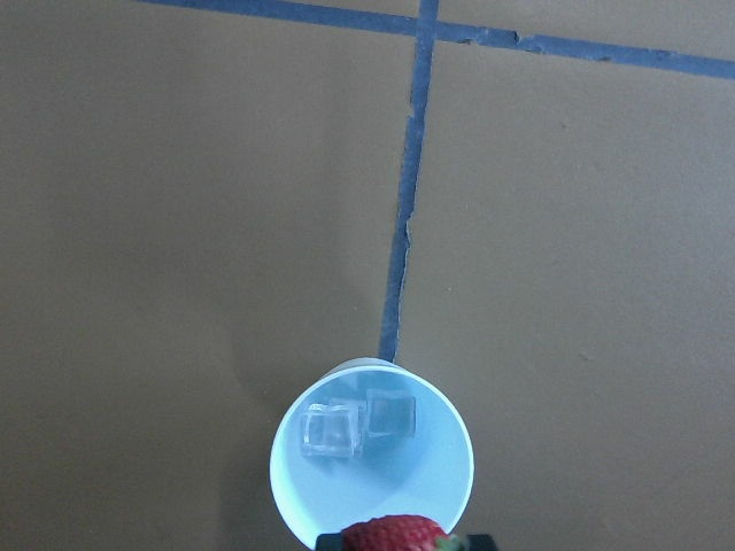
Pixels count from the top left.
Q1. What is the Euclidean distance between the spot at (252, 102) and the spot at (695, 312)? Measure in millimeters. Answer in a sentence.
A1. The distance is about 263mm.

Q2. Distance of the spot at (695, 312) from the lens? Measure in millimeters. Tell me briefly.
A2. Looks like 290mm.

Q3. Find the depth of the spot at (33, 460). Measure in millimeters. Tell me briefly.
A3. About 278mm from the camera.

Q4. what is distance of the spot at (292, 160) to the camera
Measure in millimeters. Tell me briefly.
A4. Roughly 280mm from the viewpoint.

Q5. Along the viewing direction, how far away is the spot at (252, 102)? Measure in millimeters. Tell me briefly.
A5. 279mm from the camera.

